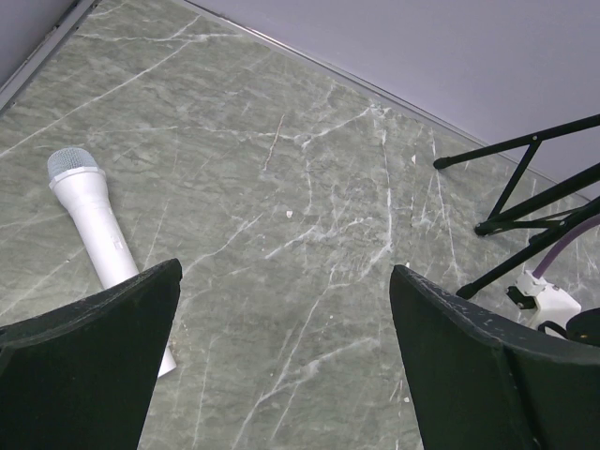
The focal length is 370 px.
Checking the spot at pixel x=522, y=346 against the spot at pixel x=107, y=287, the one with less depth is the spot at pixel x=522, y=346.
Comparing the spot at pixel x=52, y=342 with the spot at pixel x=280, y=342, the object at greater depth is the spot at pixel x=280, y=342.
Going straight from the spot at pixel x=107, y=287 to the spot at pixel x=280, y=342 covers 7.1 in.
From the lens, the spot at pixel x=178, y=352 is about 13.9 in away.
